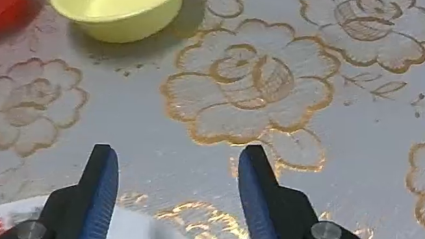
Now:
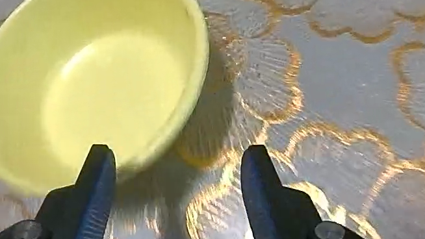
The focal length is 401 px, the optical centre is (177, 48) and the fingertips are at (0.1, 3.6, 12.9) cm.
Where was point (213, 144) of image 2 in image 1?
[192, 27]
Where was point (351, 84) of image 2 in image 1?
[273, 4]
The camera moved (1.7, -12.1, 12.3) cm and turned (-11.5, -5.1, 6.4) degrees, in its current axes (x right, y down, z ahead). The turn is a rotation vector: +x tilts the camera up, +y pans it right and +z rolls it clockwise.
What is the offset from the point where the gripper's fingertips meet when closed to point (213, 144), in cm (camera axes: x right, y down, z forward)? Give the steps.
Same point in image 1: (192, 27)
Lens distortion: small
With the camera's turn undone = (192, 27) rotated by (11.5, 5.1, -6.4) degrees = (222, -60)
Parallax in y = -60 − 144 = -204 px
Pixels from centre = -60 − 48 = -108 px
Depth = (focal length × move down − pixels from centre × move ahead) ÷ parallax = (401 × (-12.1) − (-108) × 12.3) ÷ (-204) = (-4852.1 − (-1328.4)) ÷ (-204) = -3523.7 ÷ (-204) = 17.3 cm
Right of the camera = (x − centre x) × depth ÷ focal length = (213 − 177) × 17.3 ÷ 401 = 1.6 cm
Down from the camera = (y − centre y) × depth ÷ focal length = (144 − 48) × 17.3 ÷ 401 = 4.1 cm
From the fingertips = (right, down, depth) − fingertips = (1.6, 4.1, 17.3) − (0.1, 3.6, 12.9) = (1.5, 0.5, 4.4) cm
Between the fingers? no
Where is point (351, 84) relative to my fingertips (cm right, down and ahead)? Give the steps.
Same point in image 1: (273, 4)
Lens distortion: large, but it has little effect on this depth
With the camera's turn undone = (273, 4) rotated by (11.5, 5.1, -6.4) degrees = (307, -96)
Parallax in y = -96 − 84 = -180 px
Pixels from centre = -96 − 48 = -144 px
Depth = (focal length × move down − pixels from centre × move ahead) ÷ parallax = (401 × (-12.1) − (-144) × 12.3) ÷ (-180) = (-4852.1 − (-1771.2)) ÷ (-180) = -3080.9 ÷ (-180) = 17.1 cm
Right of the camera ≈ 8.0 cm
Down from the camera ≈ 1.6 cm
From the fingertips = (right, down, depth) − fingertips = (8.0, 1.6, 17.1) − (0.1, 3.6, 12.9) = (7.9, -2.0, 4.2) cm
Between the fingers? no
